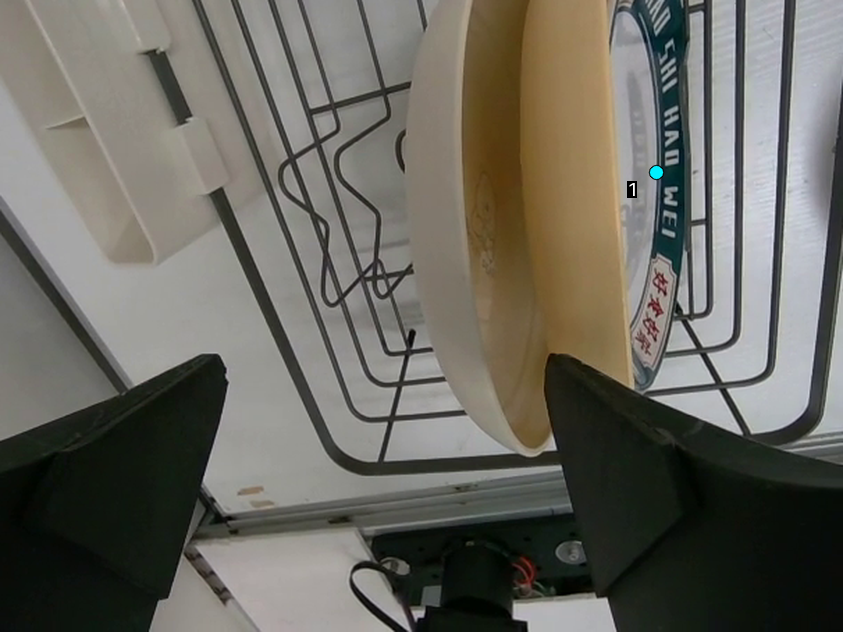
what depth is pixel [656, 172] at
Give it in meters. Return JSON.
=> {"answer_m": 0.283}
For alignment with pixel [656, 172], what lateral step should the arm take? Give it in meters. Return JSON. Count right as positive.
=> {"right_m": 0.140}
